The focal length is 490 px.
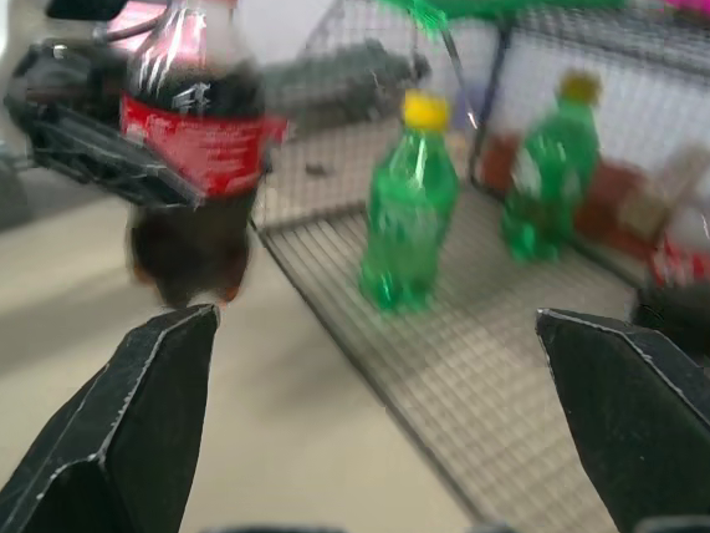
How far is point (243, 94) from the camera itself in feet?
0.639

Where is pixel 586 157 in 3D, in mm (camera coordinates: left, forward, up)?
(-187, 402, 88)

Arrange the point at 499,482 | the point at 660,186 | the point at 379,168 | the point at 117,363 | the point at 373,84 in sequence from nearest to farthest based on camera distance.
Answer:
the point at 117,363 → the point at 499,482 → the point at 379,168 → the point at 660,186 → the point at 373,84

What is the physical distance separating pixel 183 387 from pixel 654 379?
71 mm

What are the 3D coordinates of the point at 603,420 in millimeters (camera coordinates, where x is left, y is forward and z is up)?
(-40, 81, -25)

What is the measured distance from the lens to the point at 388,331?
377 mm

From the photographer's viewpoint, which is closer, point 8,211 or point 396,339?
point 396,339

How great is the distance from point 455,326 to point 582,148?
17.7 cm

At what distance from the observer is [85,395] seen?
2.48 inches

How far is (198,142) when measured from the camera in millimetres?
191

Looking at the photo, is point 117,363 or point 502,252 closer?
point 117,363

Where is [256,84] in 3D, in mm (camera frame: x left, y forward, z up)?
(41, 202, 75)

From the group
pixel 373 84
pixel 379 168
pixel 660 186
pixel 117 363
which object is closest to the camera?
pixel 117 363

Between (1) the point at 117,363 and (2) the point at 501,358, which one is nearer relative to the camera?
(1) the point at 117,363

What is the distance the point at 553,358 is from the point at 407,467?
215 mm

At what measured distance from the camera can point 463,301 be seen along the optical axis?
0.415 metres

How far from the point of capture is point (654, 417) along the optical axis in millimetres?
69

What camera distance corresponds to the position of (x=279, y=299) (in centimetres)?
39.8

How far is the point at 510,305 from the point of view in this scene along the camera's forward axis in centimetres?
41.5

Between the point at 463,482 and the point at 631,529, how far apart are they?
22.8 centimetres

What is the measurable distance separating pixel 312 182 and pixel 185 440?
0.486 metres

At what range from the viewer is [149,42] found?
0.187 m

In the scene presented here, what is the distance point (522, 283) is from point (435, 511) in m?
0.234
